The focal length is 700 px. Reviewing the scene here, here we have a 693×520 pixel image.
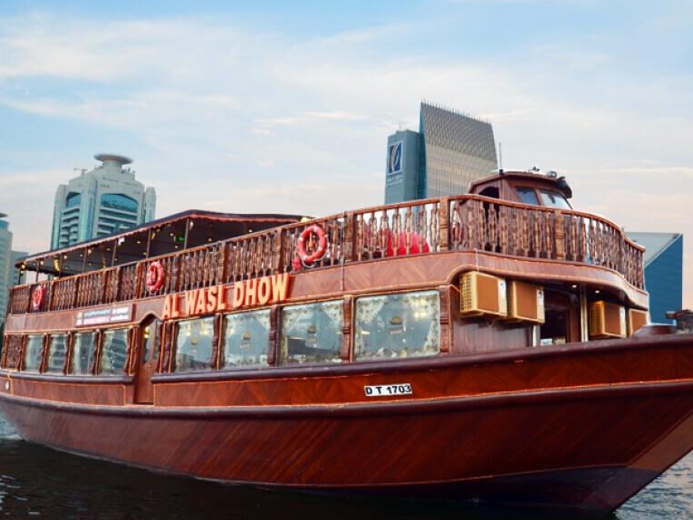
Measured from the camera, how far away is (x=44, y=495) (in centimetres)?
1093

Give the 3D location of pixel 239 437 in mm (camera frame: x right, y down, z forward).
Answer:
(-1587, 2639, 10602)

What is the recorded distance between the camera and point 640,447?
314 inches

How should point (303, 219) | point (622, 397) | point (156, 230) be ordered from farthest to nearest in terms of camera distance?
point (156, 230), point (303, 219), point (622, 397)

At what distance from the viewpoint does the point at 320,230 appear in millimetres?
10432

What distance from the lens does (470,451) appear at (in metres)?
8.38

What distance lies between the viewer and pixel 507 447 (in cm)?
820

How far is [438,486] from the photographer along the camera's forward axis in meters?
8.72

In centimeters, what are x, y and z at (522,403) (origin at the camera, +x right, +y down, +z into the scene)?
(200, 164, 793)

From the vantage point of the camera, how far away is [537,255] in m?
9.10

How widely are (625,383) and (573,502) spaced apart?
6.12ft

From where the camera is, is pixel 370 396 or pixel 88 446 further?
pixel 88 446

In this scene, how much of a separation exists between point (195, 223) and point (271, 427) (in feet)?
19.8

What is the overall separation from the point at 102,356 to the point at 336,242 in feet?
23.0

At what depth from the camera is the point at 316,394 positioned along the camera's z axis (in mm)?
9489

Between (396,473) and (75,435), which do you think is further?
(75,435)

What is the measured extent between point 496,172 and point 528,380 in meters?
3.91

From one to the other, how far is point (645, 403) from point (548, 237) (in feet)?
8.42

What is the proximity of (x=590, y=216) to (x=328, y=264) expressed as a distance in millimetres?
3768

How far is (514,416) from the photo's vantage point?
26.4ft

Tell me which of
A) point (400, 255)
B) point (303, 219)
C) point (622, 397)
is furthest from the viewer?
point (303, 219)

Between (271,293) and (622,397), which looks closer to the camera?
(622,397)

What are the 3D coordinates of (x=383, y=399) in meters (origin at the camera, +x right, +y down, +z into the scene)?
(0.47, 1.75, 8.82)
